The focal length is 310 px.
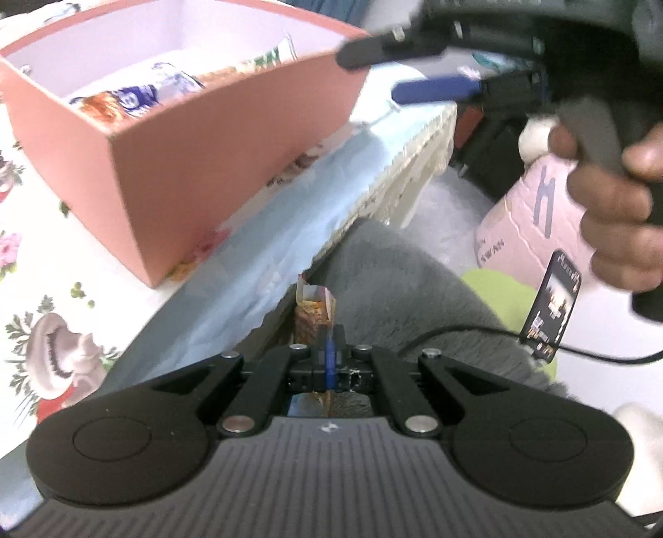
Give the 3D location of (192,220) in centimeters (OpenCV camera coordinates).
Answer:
(-8.3, -2.3, 16.8)

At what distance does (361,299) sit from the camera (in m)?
0.261

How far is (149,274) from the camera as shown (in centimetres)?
15.5

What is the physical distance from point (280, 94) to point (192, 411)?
0.164 meters

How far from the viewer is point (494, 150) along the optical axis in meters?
1.375

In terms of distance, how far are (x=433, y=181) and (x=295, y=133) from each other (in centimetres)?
140.2

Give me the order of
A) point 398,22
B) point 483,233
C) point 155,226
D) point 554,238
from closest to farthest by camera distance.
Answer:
point 155,226
point 554,238
point 483,233
point 398,22

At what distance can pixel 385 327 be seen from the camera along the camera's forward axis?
23.0cm

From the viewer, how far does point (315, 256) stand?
0.909ft

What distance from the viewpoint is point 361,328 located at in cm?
23.7

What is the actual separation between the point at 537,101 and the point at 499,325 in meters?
0.165

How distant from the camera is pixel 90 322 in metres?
0.138

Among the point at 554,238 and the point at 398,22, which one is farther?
the point at 398,22

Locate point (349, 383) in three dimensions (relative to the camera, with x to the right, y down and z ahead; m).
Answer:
(0.005, 0.042, 0.099)

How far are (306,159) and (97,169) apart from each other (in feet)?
0.676

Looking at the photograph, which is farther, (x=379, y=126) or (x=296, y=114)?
(x=379, y=126)

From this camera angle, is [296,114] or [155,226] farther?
[296,114]

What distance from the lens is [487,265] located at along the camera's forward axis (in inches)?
46.53

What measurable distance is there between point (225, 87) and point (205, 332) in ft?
0.506

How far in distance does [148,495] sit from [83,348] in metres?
0.145

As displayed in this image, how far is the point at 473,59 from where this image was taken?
1.607 m

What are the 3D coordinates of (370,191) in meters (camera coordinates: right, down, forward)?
(0.044, -0.080, 0.354)

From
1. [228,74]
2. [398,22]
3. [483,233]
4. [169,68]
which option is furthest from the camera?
[398,22]
